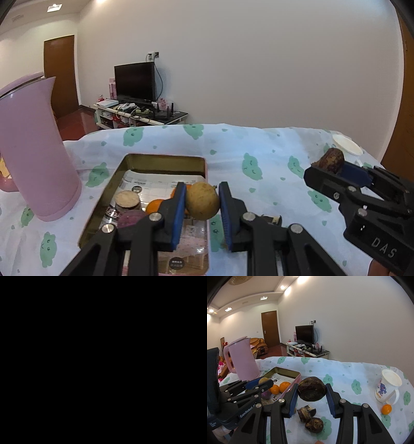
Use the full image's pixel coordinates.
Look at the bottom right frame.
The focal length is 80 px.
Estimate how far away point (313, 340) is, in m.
1.729
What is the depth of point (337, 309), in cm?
110.9
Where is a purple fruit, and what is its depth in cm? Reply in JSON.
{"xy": [266, 394], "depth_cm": 22.2}
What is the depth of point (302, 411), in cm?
17.5
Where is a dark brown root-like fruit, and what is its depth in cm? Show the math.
Pixel: (312, 389)
Edge pixels: (298, 394), (324, 384)
Size in the image = sqrt((324 - 298)^2 + (394 - 384)^2) = 28 px
Physical size ≈ 3.7 cm
Distance from the camera = focal length * physical size / size in the image = 80 * 3.7 / 28 = 10.6 cm
